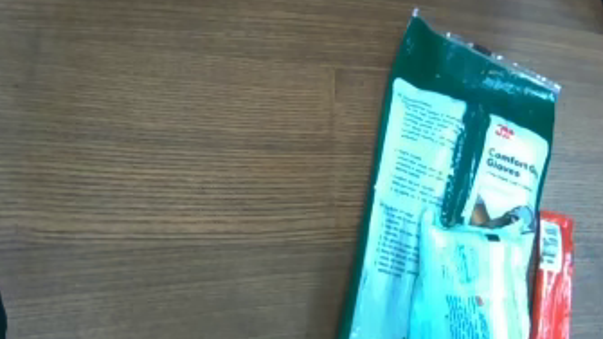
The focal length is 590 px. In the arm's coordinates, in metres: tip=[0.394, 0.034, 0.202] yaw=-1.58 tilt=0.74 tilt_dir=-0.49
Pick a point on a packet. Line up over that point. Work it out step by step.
Packet: pixel (468, 107)
Going straight down, the gripper lands at: (138, 235)
Offset right in the image ≈ 0.197 m
Offset up in the image ≈ 0.079 m
Image right, in the arm's axes = (cos(yaw), sin(yaw)) = (cos(-1.58), sin(-1.58)) = (-0.009, -1.000)
Image up, in the arm's axes = (-sin(yaw), cos(yaw)) = (1.000, -0.009)
Move = offset right * image right + offset up * image up = 0.197 * (-0.009, -1.000) + 0.079 * (1.000, -0.009) = (0.077, -0.198) m
Goal = tip + move = (0.394, 0.034) + (0.077, -0.198) = (0.471, -0.164) m
Distance to move = sqrt(0.077^2 + (-0.198)^2) = 0.212 m
Lined up before the move (within 0.02 m)? 0.212 >= 0.02, so no
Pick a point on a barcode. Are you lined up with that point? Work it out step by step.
Barcode: pixel (551, 233)
Going straight down, the gripper lands at: (138, 235)
Offset right in the image ≈ 0.270 m
Offset up in the image ≈ -0.001 m
Image right, in the arm's axes = (cos(yaw), sin(yaw)) = (cos(-1.58), sin(-1.58)) = (-0.009, -1.000)
Image up, in the arm's axes = (-sin(yaw), cos(yaw)) = (1.000, -0.009)
Move = offset right * image right + offset up * image up = 0.270 * (-0.009, -1.000) + (-0.001) * (1.000, -0.009) = (-0.003, -0.270) m
Goal = tip + move = (0.394, 0.034) + (-0.003, -0.270) = (0.391, -0.236) m
Distance to move = sqrt((-0.003)^2 + (-0.270)^2) = 0.270 m
Lined up (within 0.02 m)? 0.270 >= 0.02, so no
